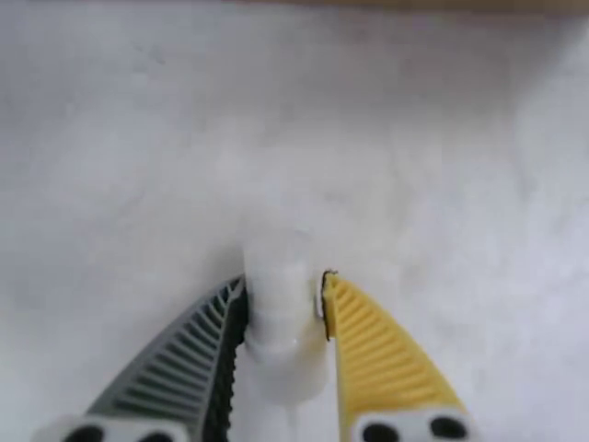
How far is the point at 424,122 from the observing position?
0.135 m

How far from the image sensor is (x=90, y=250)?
5.26 inches

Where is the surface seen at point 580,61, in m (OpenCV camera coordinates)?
(0.093, -0.052, 0.135)

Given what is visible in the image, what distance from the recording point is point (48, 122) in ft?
0.406

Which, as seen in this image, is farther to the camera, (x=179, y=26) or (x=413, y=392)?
(x=179, y=26)

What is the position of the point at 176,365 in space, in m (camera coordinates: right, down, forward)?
(-0.027, 0.032, 0.094)

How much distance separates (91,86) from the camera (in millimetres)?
122

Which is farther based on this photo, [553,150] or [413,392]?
[553,150]

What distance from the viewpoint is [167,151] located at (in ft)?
0.421

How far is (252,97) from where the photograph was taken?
127mm

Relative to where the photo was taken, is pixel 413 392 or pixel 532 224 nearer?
pixel 413 392

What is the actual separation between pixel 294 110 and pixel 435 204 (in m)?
0.058

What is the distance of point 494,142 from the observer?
13.9 cm

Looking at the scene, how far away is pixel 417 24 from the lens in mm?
128

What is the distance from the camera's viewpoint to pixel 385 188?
0.139m

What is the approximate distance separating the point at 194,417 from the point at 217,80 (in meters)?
0.092

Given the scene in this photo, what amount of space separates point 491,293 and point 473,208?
3.4 centimetres

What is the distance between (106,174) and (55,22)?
4.4 cm

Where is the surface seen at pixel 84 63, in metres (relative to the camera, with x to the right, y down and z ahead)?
(-0.061, -0.046, 0.121)

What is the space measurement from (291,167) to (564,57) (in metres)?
0.096
